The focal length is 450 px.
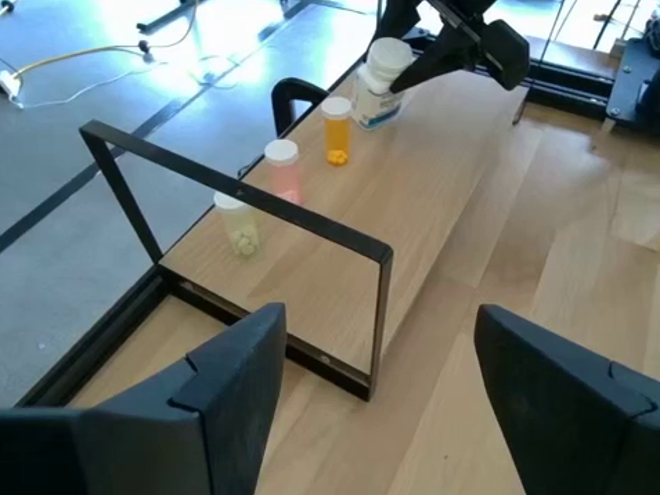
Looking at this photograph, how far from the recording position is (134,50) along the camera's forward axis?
88.60 inches

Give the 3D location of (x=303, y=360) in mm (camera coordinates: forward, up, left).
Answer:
(350, -88, 20)

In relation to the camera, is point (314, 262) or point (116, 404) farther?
point (314, 262)

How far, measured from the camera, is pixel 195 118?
6.187 ft

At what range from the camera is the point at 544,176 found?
1.612 feet

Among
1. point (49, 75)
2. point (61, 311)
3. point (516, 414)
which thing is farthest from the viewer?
point (49, 75)

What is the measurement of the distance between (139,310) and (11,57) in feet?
8.27

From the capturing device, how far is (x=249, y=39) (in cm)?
229.3

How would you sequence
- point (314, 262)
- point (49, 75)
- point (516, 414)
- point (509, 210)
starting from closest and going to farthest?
point (516, 414), point (314, 262), point (509, 210), point (49, 75)

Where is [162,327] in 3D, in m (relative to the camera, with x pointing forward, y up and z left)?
(0.382, -0.068, 0.142)

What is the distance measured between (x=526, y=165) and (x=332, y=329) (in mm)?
320

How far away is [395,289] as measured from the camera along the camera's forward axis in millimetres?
348

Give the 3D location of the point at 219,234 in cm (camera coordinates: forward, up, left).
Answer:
(38.8, 1.1, 9.5)

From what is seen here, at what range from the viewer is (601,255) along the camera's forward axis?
42.0 centimetres

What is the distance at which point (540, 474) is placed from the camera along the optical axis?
0.08 m

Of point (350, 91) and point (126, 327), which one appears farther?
point (350, 91)

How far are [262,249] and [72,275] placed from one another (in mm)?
1249

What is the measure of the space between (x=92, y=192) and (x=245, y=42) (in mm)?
1162

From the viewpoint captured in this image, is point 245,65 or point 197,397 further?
point 245,65

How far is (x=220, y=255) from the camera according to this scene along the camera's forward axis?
373 mm

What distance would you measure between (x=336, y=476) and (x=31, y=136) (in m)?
2.04

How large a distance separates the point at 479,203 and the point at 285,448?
0.30 metres

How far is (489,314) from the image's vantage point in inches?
3.82
